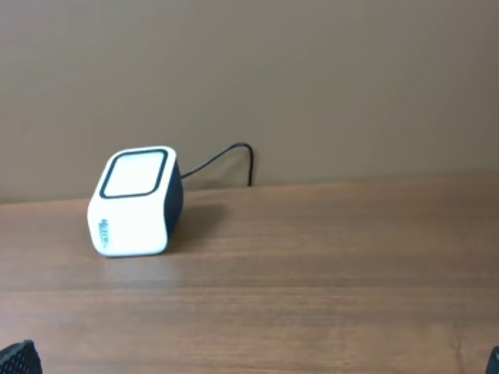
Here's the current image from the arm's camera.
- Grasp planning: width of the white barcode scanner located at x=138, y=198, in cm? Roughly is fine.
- Maybe 10 centimeters.
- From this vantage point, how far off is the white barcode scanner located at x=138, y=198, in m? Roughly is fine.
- About 0.51 meters.
